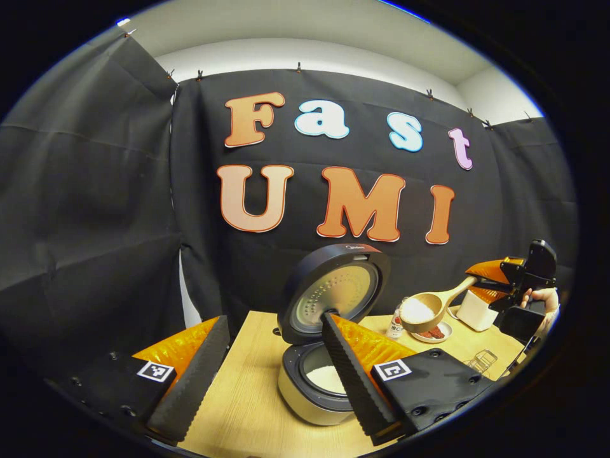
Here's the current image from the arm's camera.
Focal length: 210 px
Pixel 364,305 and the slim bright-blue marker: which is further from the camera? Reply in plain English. I don't see the slim bright-blue marker anywhere in the frame.
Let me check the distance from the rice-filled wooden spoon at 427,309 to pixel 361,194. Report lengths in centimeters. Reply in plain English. Best guess: 62.6 centimetres.
